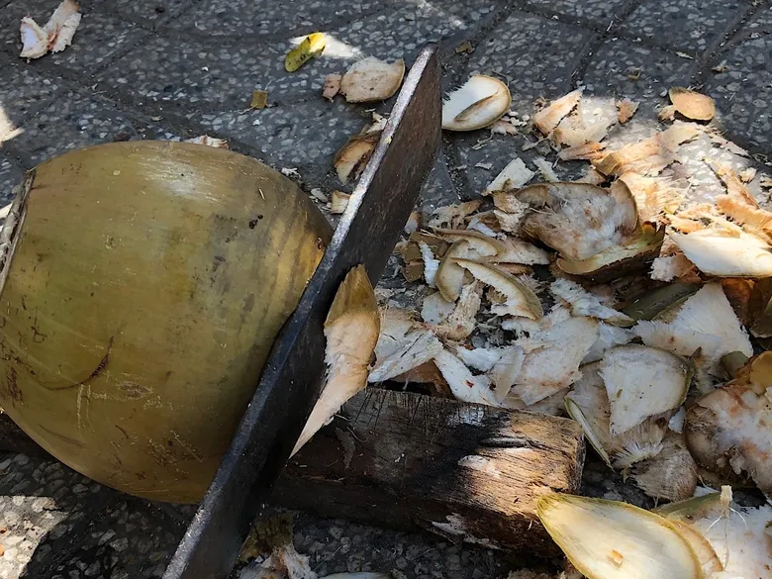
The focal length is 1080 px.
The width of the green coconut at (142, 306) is 15.3cm.
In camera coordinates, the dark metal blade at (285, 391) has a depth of 46.5cm.
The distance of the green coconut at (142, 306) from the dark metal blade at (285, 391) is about 7.1cm.
